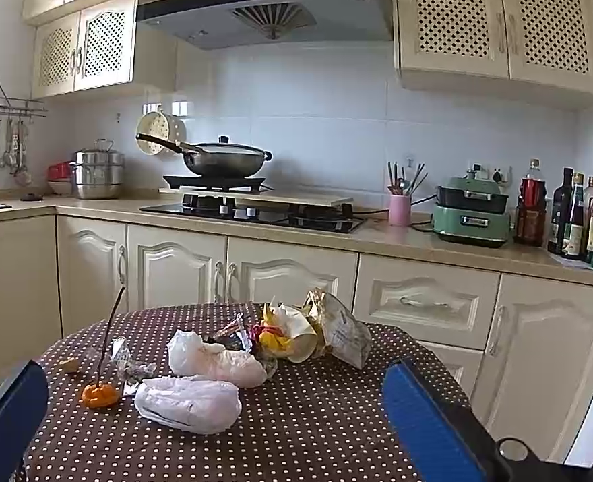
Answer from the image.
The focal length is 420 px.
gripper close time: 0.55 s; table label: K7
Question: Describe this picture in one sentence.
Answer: A round table with a brown polka-dot cloth holds crumpled wrappers and plastic bags, with a kitchen counter, stove and cream cabinets behind it and a blue gripper jaw on either side.

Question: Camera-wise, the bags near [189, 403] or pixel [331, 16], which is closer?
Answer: bags near [189, 403]

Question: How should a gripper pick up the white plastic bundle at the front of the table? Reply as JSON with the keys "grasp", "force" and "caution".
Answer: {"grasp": "close the jaws around the middle of the bundle from above", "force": "gentle", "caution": "the thin plastic may tear or slip, and the contents are hidden"}

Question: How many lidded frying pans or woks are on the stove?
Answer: Just one

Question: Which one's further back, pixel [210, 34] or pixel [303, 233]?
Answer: pixel [210, 34]

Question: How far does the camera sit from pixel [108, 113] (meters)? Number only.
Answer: 1.99

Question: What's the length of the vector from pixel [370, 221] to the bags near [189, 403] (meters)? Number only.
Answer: 1.28

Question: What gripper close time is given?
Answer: 0.55 s

